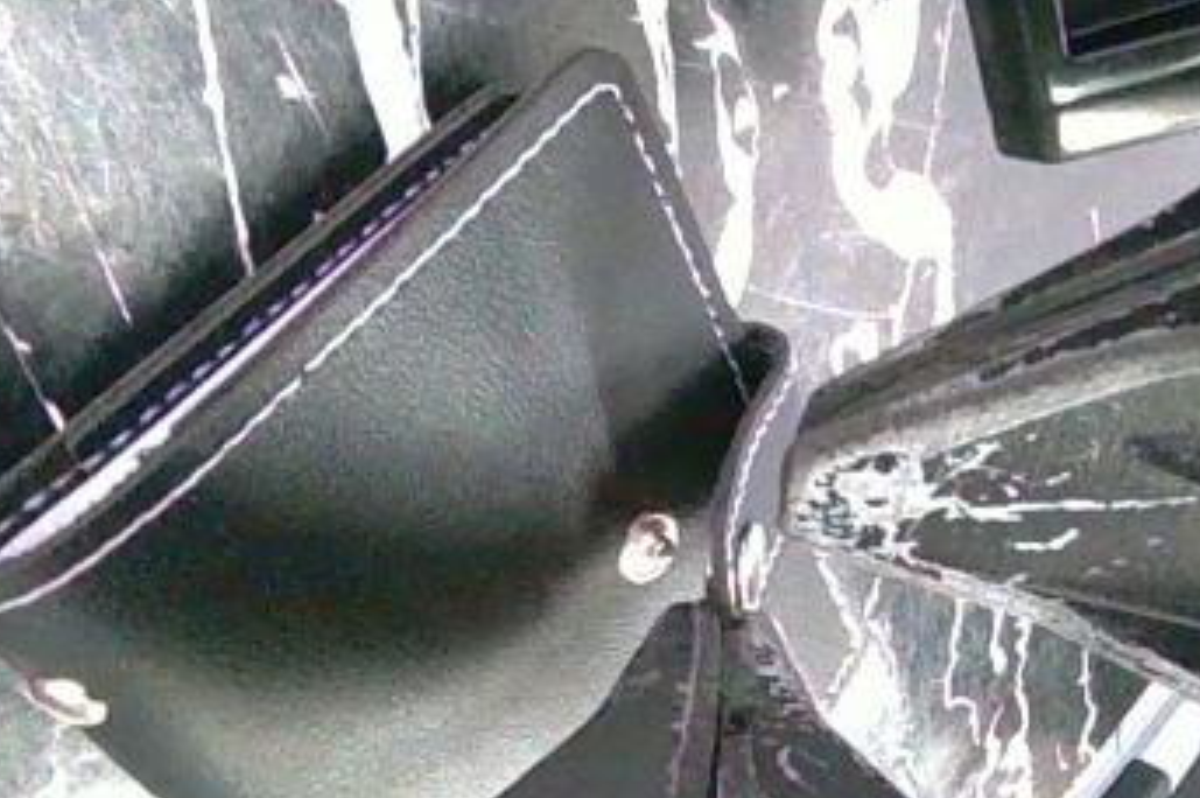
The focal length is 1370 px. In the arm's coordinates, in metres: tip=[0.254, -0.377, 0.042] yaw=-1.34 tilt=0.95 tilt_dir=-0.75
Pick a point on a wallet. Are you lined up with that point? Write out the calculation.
Wallet: at (358, 547)
Where the gripper would land, going straight down: (644, 602)
Error right in the picture ≈ -0.035 m
Error up in the picture ≈ 0.020 m
Picture right, in the arm's axes = (cos(yaw), sin(yaw)) = (cos(-1.34), sin(-1.34)) = (0.229, -0.973)
Picture up, in the arm's axes = (-sin(yaw), cos(yaw)) = (0.973, 0.229)
Move = error right × picture right + error up × picture up = -0.035 × (0.229, -0.973) + 0.020 × (0.973, 0.229) = (0.011, 0.039) m
Target = tip + move = (0.254, -0.377) + (0.011, 0.039) = (0.265, -0.338) m
Distance to move = √(0.011² + 0.039²) = 0.041 m
Lined up (within 0.02 m)? 0.041 ≥ 0.02, so no
